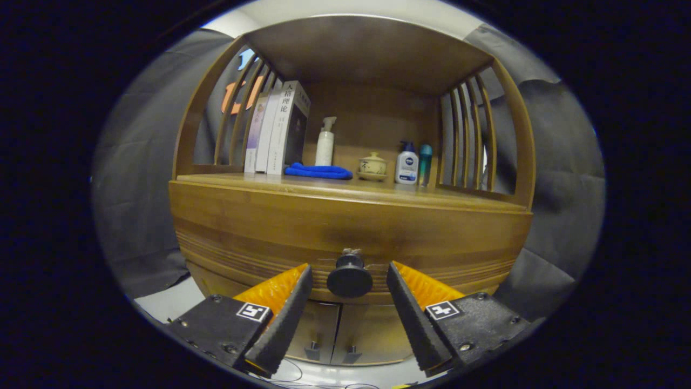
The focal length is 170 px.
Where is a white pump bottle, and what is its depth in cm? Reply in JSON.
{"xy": [325, 143], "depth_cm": 44.1}
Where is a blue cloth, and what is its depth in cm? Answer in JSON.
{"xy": [318, 172], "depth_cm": 35.2}
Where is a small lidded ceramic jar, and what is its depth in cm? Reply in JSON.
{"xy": [372, 165], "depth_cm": 42.1}
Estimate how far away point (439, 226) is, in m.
0.152
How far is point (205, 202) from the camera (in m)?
0.150
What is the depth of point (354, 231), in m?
0.153
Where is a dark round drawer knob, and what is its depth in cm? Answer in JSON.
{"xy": [350, 279], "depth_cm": 11.7}
